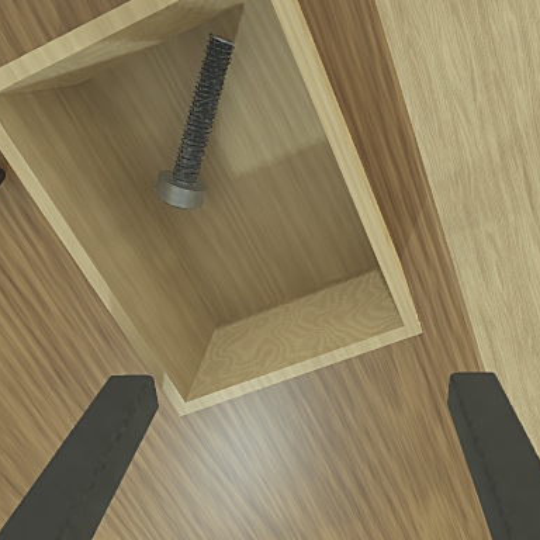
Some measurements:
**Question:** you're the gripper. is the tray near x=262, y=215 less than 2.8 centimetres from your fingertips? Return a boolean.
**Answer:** false

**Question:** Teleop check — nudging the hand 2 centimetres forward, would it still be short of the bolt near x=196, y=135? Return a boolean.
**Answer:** true

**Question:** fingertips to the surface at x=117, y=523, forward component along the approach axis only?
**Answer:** around 0.054 metres

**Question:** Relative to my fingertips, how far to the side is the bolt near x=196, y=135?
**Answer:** 0.032 metres to the left

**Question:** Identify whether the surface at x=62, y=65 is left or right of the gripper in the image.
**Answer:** left

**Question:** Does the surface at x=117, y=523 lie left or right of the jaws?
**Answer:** left

